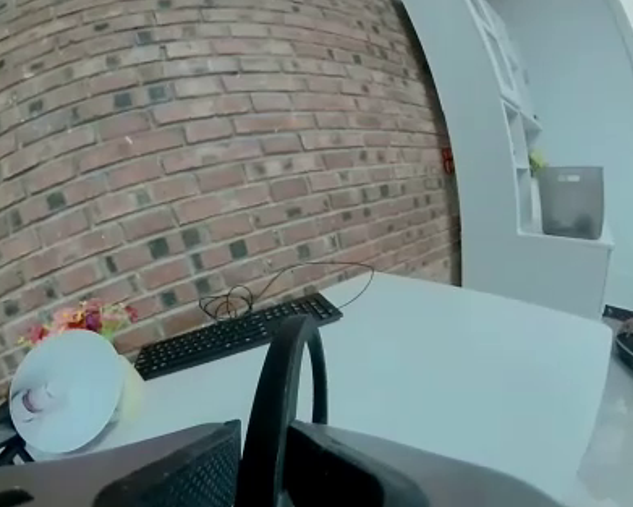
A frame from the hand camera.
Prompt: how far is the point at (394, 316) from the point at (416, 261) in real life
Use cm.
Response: The distance from the point at (416, 261) to the point at (394, 316) is 58.2 cm.

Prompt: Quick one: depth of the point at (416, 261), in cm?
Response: The camera sees the point at (416, 261) at a depth of 96.7 cm.

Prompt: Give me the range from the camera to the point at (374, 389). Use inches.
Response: In this image, the depth of the point at (374, 389) is roughly 10.8 in.

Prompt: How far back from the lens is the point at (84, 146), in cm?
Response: In camera coordinates, the point at (84, 146) has a depth of 37.3 cm.

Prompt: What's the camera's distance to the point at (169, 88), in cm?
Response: Looking through the camera, the point at (169, 88) is about 46.9 cm away.

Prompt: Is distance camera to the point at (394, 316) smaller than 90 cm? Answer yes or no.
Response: yes

